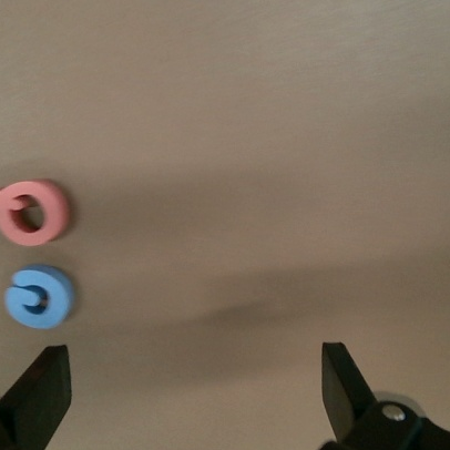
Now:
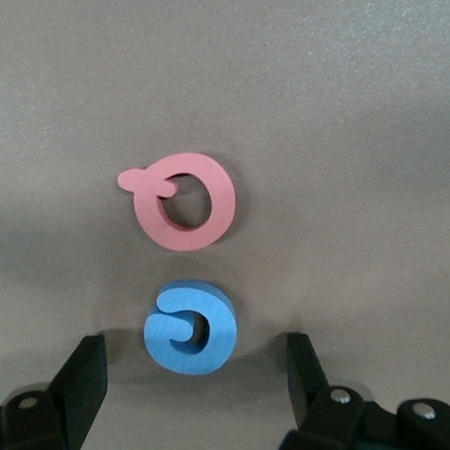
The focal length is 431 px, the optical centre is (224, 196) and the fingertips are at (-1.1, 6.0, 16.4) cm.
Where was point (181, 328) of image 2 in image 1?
[30, 297]
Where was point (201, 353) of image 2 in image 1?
[45, 313]
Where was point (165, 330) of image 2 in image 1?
[19, 298]
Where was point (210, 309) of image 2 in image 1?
[48, 285]
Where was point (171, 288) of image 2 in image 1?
[21, 270]
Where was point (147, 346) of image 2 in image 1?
[8, 309]
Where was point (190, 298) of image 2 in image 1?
[34, 277]
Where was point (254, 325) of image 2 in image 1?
[88, 294]
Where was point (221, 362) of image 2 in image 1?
[60, 320]
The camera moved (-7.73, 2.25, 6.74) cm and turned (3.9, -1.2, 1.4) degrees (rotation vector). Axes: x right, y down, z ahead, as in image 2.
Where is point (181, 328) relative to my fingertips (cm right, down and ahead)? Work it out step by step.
In image 1: (30, 297)
Lens distortion: small
Corrected for the turn = (30, 297) rotated by (-3.9, 1.2, -1.4) degrees = (40, 332)
Parallax in x = 40 - 181 = -141 px
Pixels from centre = 40 - 224 = -184 px
Depth = (focal length * move right - pixels from centre * move ahead) / parallax = (431 * (-7.73) - (-184) * 6.74) / (-141) = (-3331.63 - (-1240.16)) / (-141) = -2091.47 / (-141) = 14.8 cm
Right of the camera = (x - centre x) * depth / focal length = (181 - 224) * 14.8 / 431 = -1.5 cm
Down from the camera = (y - centre y) * depth / focal length = (328 - 196) * 14.8 / 431 = 4.5 cm
Offset = (right, down, depth) - fingertips = (-1.5, 4.5, 14.8) - (-1.1, 6.0, 16.4) = (-0.4, -1.5, -1.6) cm
Is that point where the fingertips would close? maybe
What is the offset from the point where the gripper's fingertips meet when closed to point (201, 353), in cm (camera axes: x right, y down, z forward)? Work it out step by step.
In image 1: (45, 313)
Lens distortion: small
Corrected for the turn = (45, 313) rotated by (-3.9, 1.2, -1.4) degrees = (55, 348)
Parallax in x = 55 - 201 = -146 px
Pixels from centre = 55 - 224 = -169 px
Depth = (focal length * move right - pixels from centre * move ahead) / parallax = (431 * (-7.73) - (-169) * 6.74) / (-146) = (-3331.63 - (-1139.06)) / (-146) = -2192.57 / (-146) = 15.0 cm
Right of the camera = (x - centre x) * depth / focal length = (201 - 224) * 15.0 / 431 = -0.8 cm
Down from the camera = (y - centre y) * depth / focal length = (353 - 196) * 15.0 / 431 = 5.5 cm
Offset = (right, down, depth) - fingertips = (-0.8, 5.5, 15.0) - (-1.1, 6.0, 16.4) = (0.3, -0.5, -1.4) cm
Is that point where the fingertips would close? yes
